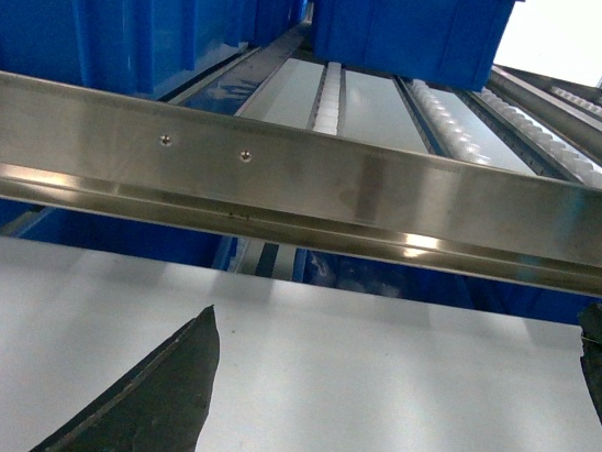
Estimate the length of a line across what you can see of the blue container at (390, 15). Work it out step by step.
Actual size: about 31.7 cm
Edge pixels: (316, 0), (499, 39)
Size in the image = sqrt((499 - 316)^2 + (39 - 0)^2) = 187 px
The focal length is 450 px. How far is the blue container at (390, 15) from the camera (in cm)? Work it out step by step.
Distance from the camera = focal length * actual size / size in the image = 450 * 31.7 / 187 = 76.3 cm
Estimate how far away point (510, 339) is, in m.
0.444
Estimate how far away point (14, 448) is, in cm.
28.1
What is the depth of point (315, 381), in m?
0.362
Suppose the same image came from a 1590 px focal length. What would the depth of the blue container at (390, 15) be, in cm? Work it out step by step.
Distance from the camera = focal length * actual size / size in the image = 1590 * 31.7 / 187 = 269.5 cm
